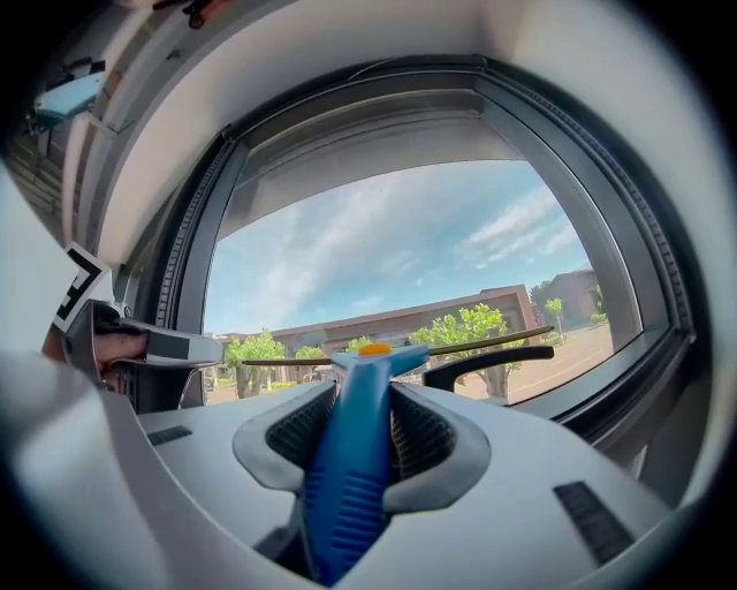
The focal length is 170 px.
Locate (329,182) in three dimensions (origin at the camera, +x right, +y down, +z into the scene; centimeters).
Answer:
(-9.5, -33.4, 43.4)

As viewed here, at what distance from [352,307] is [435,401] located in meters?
0.298

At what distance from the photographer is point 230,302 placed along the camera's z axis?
396 mm

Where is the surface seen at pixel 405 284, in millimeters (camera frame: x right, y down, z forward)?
(86, -31, 340)

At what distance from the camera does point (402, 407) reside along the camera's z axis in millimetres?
83

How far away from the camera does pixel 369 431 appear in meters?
0.074

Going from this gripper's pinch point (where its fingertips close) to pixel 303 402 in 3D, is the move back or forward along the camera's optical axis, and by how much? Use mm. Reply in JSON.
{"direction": "back", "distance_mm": 36}

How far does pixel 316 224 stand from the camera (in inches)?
16.75

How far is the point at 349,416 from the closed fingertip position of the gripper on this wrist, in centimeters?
2.8

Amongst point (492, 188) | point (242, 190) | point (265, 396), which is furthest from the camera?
point (242, 190)

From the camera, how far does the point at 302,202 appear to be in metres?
0.449

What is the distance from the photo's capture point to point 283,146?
1.475ft

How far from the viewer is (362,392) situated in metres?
0.089

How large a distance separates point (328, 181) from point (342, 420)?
544 millimetres

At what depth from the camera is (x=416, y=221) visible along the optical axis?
0.354 meters

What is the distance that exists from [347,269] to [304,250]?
0.432ft

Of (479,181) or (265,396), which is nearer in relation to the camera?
(265,396)

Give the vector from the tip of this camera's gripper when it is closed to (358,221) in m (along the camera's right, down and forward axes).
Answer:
(-0.004, -0.240, 0.287)

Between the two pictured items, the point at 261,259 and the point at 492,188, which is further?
the point at 261,259

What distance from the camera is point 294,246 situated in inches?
16.90

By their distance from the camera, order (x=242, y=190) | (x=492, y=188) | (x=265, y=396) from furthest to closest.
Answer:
(x=242, y=190), (x=492, y=188), (x=265, y=396)

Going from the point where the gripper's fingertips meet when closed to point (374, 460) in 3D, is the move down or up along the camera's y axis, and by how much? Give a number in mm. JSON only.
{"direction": "down", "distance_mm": 20}

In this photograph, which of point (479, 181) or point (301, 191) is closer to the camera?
point (479, 181)

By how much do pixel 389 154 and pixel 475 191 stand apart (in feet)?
0.828

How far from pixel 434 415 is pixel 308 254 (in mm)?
425

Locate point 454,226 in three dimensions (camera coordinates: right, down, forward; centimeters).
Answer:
(19.2, -15.4, 32.4)

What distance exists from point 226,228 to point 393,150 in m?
0.505
